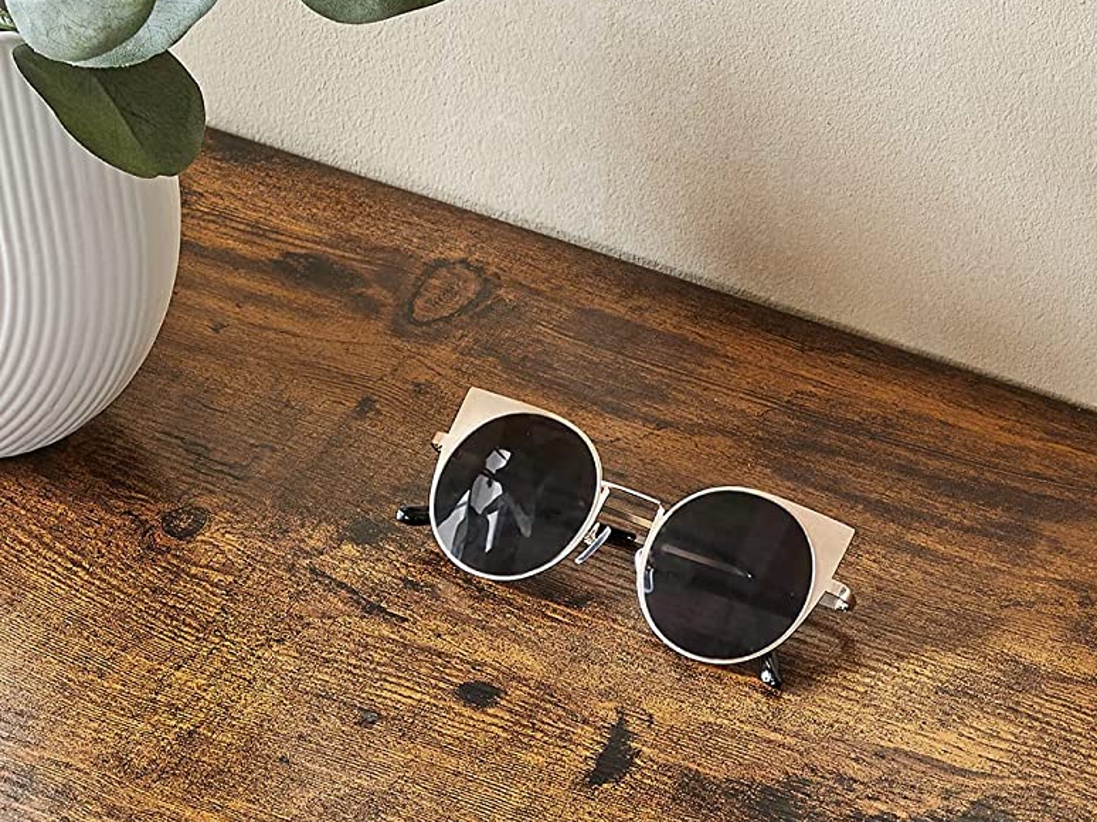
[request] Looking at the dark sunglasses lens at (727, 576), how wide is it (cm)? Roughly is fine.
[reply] about 5cm
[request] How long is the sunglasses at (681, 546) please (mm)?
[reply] about 137mm
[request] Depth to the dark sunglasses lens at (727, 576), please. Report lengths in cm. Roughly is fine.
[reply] about 123cm
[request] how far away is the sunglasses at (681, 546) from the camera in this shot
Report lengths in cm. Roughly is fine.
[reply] about 124cm
